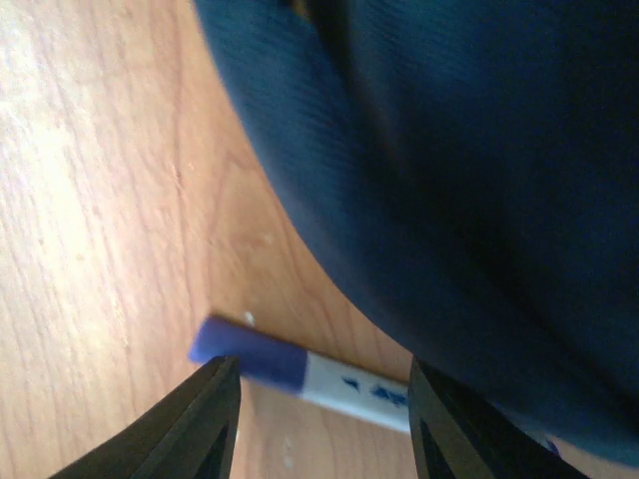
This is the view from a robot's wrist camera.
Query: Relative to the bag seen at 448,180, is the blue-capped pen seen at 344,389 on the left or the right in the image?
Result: left
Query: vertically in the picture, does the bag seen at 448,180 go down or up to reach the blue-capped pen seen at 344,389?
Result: down
